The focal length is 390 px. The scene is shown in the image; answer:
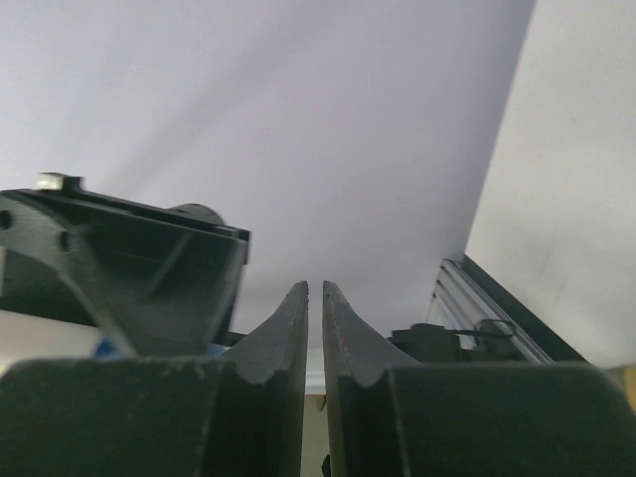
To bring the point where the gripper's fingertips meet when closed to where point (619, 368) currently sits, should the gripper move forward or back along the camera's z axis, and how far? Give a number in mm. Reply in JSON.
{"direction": "forward", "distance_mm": 125}

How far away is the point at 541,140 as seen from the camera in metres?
0.482

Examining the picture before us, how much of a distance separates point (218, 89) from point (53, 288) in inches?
21.27

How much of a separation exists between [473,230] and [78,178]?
1.920 feet

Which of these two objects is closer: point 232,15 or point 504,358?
point 504,358

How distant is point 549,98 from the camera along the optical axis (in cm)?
47.7

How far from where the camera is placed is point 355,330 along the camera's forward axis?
0.311ft

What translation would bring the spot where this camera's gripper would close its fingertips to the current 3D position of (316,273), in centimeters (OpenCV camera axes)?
(-0.4, 4.0, 58.8)

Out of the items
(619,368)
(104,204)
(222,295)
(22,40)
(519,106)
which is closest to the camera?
(222,295)

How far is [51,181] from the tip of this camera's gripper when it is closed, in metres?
0.126

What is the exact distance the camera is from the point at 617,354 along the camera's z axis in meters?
0.322

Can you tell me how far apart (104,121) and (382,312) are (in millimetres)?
602

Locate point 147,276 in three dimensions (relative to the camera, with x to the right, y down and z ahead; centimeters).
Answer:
(-6.3, 1.2, 14.2)

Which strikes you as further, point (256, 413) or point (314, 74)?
point (314, 74)

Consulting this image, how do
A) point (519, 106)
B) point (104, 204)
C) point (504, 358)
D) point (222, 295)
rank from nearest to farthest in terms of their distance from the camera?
point (222, 295) < point (104, 204) < point (504, 358) < point (519, 106)

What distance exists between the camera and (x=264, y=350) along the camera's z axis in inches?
3.25

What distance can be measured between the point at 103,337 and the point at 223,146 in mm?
560

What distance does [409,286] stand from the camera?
751 millimetres

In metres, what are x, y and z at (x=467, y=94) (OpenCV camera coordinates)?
(0.250, -0.251, 0.650)

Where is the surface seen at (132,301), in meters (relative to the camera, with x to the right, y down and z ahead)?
(-0.060, 0.019, 0.123)

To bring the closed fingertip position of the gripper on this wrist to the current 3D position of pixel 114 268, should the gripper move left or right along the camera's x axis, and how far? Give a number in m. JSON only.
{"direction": "left", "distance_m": 0.074}

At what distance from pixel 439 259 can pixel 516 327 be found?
0.279 metres

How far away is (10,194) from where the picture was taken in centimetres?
15.1

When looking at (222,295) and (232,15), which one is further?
(232,15)

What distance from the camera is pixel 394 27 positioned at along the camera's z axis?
619 mm

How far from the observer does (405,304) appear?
2.504ft

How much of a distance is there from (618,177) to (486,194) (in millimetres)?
257
